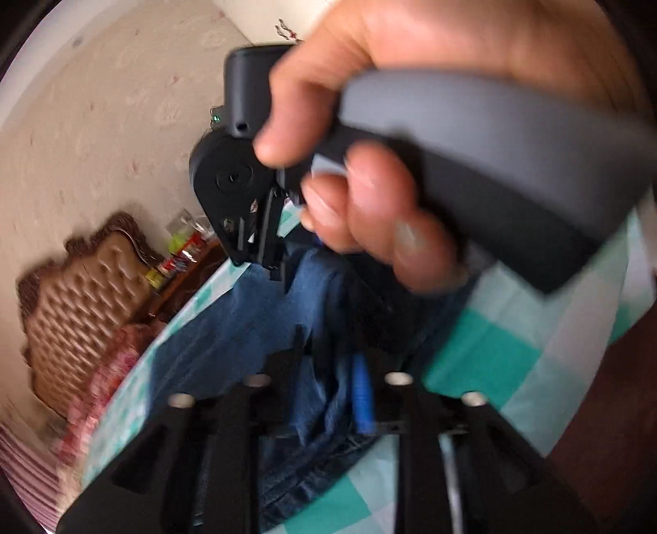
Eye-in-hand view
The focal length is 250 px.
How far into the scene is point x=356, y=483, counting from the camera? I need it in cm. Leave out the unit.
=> 9.8
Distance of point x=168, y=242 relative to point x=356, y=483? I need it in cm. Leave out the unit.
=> 163.7
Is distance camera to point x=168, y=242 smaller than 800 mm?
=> Nope
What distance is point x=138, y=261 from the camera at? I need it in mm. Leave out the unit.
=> 1229
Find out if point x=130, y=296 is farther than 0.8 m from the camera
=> Yep
